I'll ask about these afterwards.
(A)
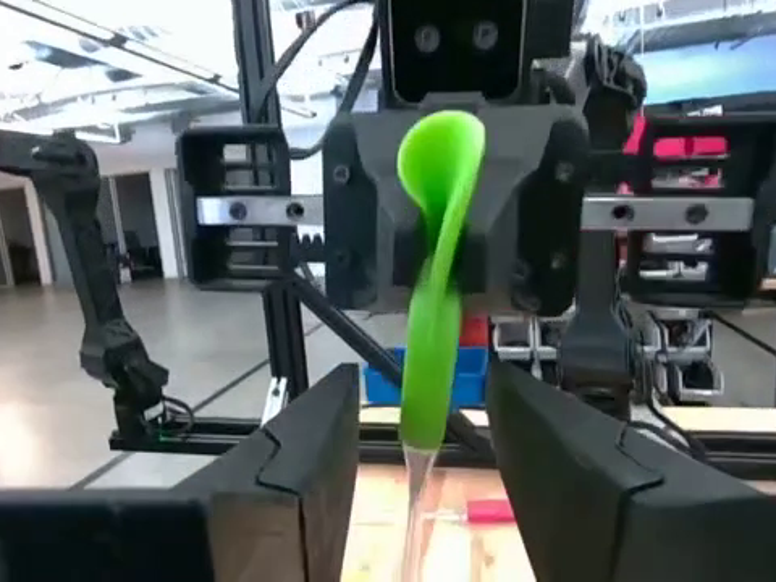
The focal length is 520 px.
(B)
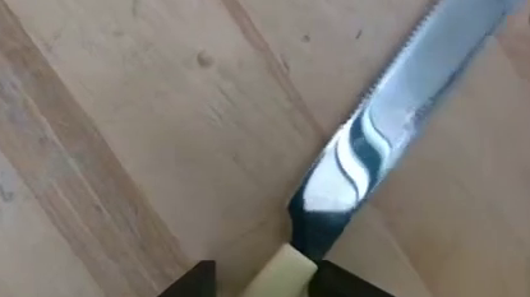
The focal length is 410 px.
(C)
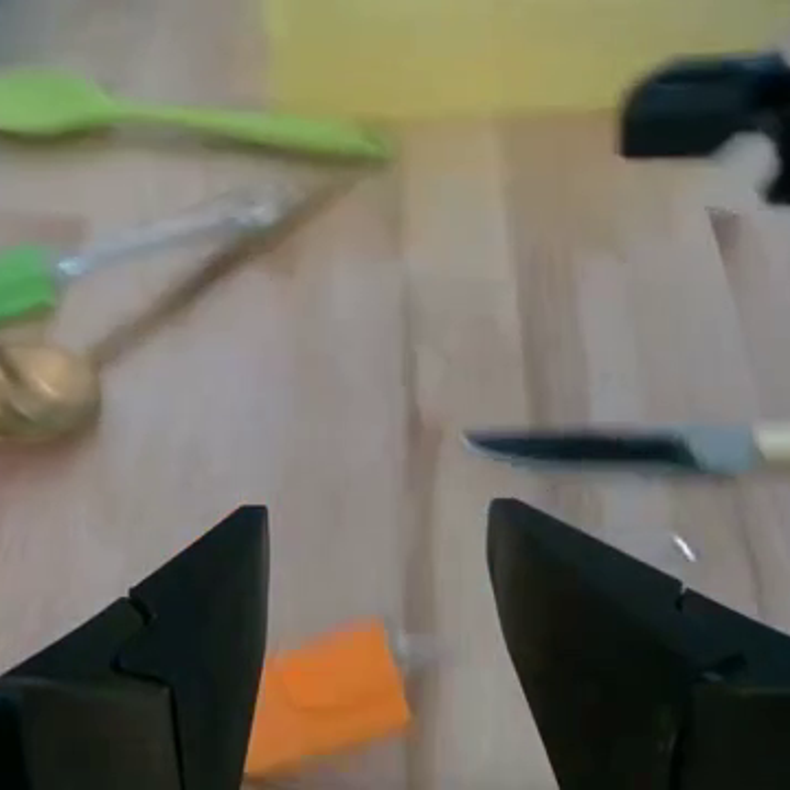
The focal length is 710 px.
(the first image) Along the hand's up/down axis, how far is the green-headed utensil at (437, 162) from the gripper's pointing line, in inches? 1.7in up
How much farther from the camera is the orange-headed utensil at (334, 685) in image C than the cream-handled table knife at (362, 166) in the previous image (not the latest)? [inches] 4.9in
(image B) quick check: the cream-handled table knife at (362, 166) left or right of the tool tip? Right
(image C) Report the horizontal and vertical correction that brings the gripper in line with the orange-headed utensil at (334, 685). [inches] 0.1in to the left and 3.9in down
